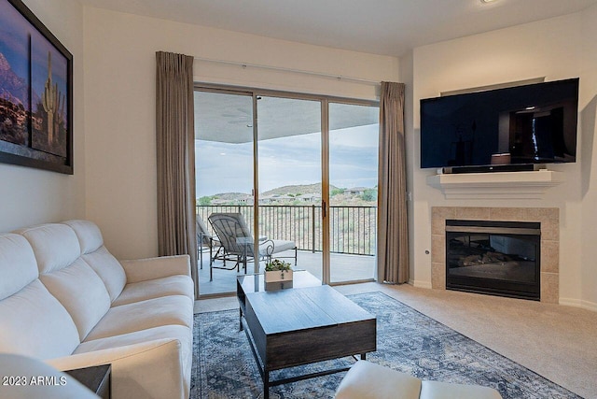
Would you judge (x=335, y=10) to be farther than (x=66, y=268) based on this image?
Yes

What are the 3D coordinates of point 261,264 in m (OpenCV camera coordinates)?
(-0.44, 0.79, 3.79)

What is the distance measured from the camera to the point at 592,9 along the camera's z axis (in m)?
3.02

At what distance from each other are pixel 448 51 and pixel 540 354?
3.19 metres

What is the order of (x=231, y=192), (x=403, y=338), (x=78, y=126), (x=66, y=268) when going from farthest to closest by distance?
(x=231, y=192), (x=78, y=126), (x=403, y=338), (x=66, y=268)

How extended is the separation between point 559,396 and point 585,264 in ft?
6.84

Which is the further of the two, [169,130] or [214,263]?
[214,263]

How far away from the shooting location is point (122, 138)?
313 cm

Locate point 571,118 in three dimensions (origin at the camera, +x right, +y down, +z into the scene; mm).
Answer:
(2656, -790, 3053)

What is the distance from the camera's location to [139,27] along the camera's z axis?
316 cm

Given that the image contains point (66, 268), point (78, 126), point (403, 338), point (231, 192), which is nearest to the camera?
point (66, 268)

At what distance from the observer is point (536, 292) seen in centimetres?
336

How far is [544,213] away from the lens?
10.9 ft

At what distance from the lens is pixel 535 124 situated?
10.4 feet

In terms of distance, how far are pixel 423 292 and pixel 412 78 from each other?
2589mm

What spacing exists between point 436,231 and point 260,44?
301cm

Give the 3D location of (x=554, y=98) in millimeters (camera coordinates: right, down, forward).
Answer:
(2518, -991, 3084)

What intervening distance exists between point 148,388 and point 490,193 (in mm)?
3663

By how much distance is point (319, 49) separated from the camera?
382 cm

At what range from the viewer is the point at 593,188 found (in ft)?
10.1

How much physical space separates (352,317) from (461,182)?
7.88ft

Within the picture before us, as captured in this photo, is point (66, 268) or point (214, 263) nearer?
point (66, 268)

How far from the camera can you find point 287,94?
3785 millimetres
